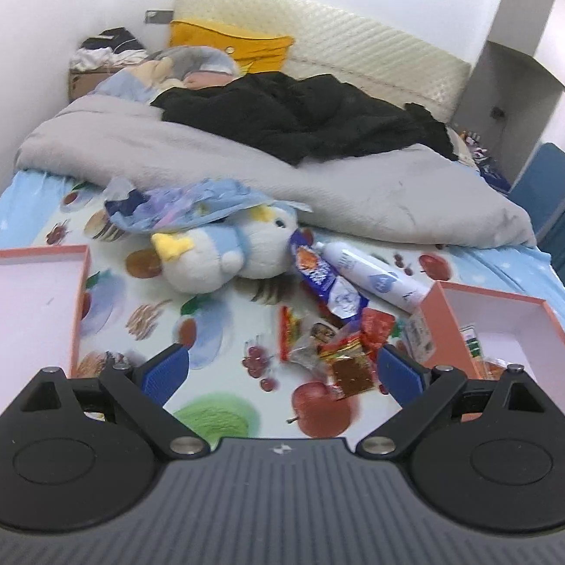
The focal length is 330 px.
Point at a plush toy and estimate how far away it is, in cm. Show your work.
Location: (249, 246)
Opposite edges: (163, 269), (292, 234)
Span in the image = √((292 - 163)² + (269 - 234)²) = 134 px
Physical span ≈ 19.7 cm
Depth = focal length · physical span / span in the image = 330 · 19.7 / 134 = 48.5 cm
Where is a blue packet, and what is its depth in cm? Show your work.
Location: (331, 287)
Opposite edges: (290, 245), (360, 317)
Span in the image = √((360 - 290)² + (317 - 245)²) = 100 px
Physical span ≈ 15.5 cm
Depth = focal length · physical span / span in the image = 330 · 15.5 / 100 = 51.1 cm
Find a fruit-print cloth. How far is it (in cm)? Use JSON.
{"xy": [135, 316], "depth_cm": 42.5}
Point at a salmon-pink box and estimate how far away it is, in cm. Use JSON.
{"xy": [517, 328], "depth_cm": 58.3}
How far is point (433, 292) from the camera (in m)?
0.469
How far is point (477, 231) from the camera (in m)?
0.729
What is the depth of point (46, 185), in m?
0.563
